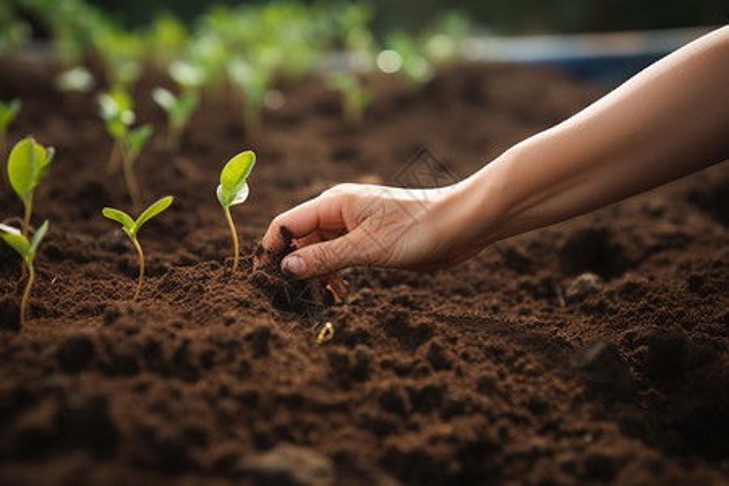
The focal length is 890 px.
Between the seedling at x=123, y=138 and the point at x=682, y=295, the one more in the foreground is the point at x=682, y=295.
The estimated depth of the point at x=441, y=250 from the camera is 55.3 centimetres.
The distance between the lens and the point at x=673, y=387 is 51.4 centimetres.
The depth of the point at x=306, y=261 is 54.5 centimetres.
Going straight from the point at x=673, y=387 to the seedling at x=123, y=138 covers 47.0 centimetres.
